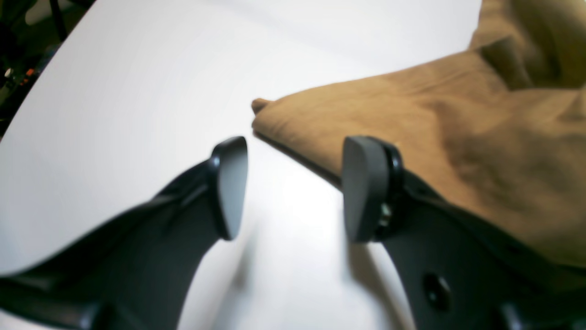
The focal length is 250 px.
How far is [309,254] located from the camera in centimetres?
14.0

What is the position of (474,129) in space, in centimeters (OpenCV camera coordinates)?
(10.7, -2.3, 14.9)

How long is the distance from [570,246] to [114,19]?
0.51m

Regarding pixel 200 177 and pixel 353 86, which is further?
pixel 353 86

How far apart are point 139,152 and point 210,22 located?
186 mm

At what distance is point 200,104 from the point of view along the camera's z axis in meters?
0.22

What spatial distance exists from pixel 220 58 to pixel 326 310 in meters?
0.24

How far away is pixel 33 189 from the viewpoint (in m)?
0.21

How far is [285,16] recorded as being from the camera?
272mm

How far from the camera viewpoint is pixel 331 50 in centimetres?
22.8

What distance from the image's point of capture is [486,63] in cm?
17.7

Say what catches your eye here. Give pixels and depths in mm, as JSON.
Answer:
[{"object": "t-shirt", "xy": [434, 132], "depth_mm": 162}]

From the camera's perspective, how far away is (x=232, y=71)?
23.9 centimetres

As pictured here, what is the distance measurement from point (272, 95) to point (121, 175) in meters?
0.14

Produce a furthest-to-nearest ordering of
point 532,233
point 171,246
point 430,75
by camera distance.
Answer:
point 430,75 > point 532,233 > point 171,246

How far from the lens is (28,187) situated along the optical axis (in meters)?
0.21

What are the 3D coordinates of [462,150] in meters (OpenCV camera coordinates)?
(0.098, -0.010, 0.148)

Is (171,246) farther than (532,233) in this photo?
No
